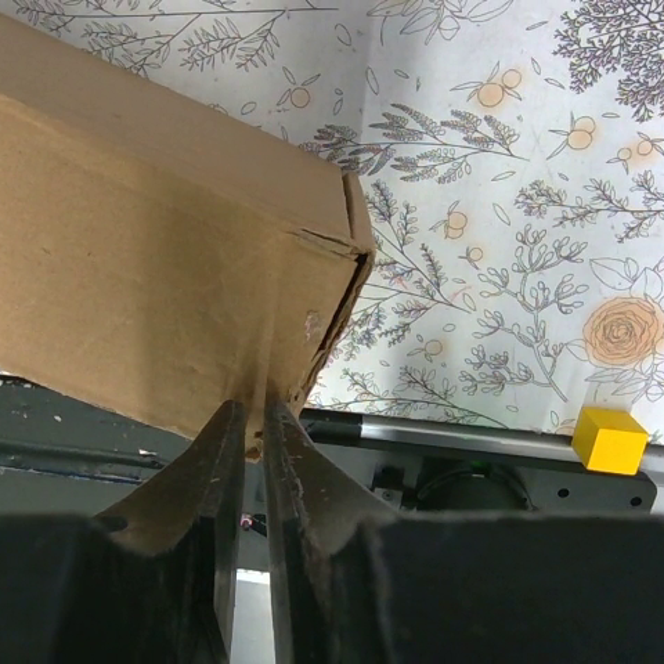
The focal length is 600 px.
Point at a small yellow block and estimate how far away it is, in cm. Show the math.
Location: (610, 439)
Edge pixels: (605, 472), (614, 411)
Apparent span = sqrt((614 - 605)**2 + (472 - 411)**2) = 62 px
Physical span ~ 3.4 cm
Distance from the camera = focal length * physical span / apparent span = 600 * 3.4 / 62 = 32.9 cm
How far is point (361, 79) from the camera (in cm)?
28.3
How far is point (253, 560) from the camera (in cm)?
39.1
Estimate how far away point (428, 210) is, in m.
0.302
